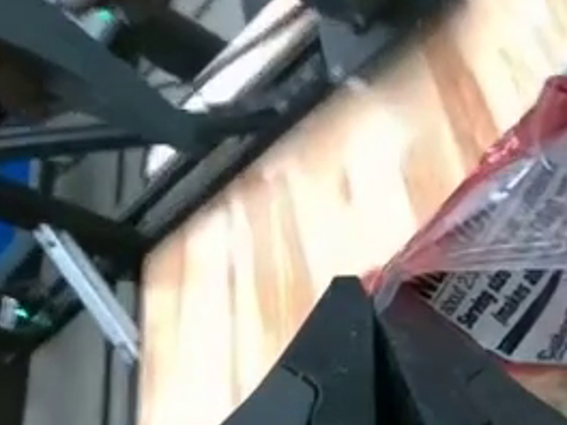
[request] In terms of distance from the camera, does the spot at column 372, row 24 exceed the spot at column 63, row 67? True or false?
[reply] True.
[request] The spot at column 372, row 24 from the spot at column 63, row 67, distance, in metres?
[reply] 0.345 m.
[request] How far away from the viewer does the spot at column 76, row 101 sit, in metres?
[reply] 0.217 m.
[request] What's nearer the camera in this picture, the spot at column 364, row 5 or the spot at column 155, row 217?
[reply] The spot at column 364, row 5.
